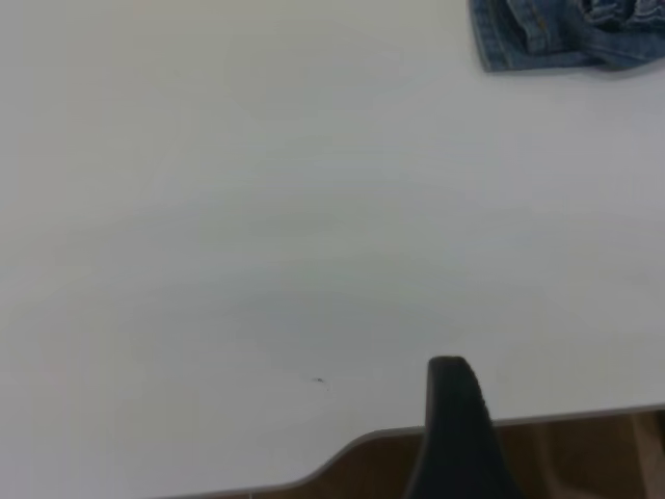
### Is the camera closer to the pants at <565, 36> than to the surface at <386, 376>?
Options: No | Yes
No

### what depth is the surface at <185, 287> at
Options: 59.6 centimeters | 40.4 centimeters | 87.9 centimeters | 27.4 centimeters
40.4 centimeters

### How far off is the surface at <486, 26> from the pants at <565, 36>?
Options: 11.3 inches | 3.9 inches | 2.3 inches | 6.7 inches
2.3 inches

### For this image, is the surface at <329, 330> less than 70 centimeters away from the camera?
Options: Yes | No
Yes

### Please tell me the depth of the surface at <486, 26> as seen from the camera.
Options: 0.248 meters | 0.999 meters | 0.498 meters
0.498 meters

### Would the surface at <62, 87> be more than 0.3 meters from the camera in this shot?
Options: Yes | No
Yes

